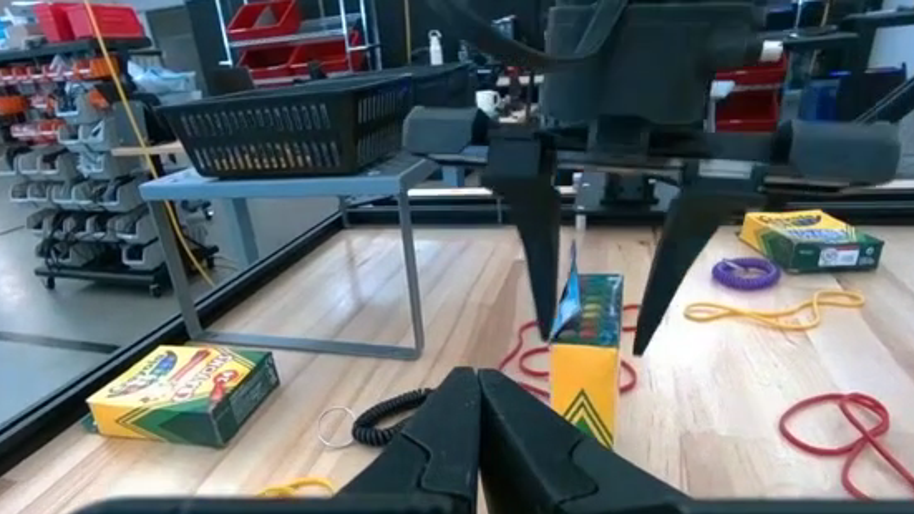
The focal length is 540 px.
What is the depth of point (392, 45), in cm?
413.7
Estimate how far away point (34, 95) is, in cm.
252.1
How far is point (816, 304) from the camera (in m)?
0.41
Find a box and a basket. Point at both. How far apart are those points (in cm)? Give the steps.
Box: pixel (183, 398), depth ≈ 33.0 cm
Basket: pixel (319, 126), depth ≈ 33.4 cm
Gap across the image ≈ 18.8 cm
Depth gap = 33.4 - 33.0 = 0.4 cm
Straight-line distance = √(gap across the image² + depth gap²) = √(18.8² + 0.4²) = 18.8 cm
